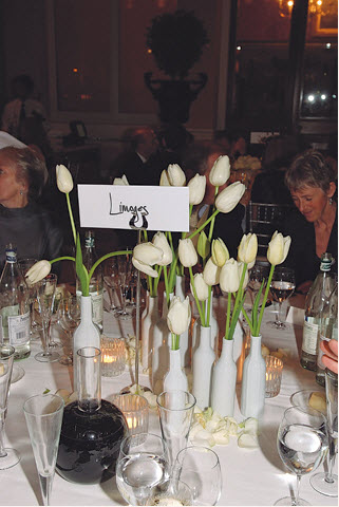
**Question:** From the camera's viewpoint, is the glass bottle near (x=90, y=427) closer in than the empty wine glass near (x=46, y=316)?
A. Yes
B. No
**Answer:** A

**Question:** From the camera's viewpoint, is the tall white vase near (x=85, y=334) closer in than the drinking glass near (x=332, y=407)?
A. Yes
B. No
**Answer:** B

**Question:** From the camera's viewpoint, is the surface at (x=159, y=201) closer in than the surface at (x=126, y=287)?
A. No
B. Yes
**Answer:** B

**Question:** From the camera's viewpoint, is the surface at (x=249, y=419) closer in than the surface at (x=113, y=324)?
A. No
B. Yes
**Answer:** B

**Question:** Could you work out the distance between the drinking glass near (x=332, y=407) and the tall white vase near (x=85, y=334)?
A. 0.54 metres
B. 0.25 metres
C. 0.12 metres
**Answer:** A

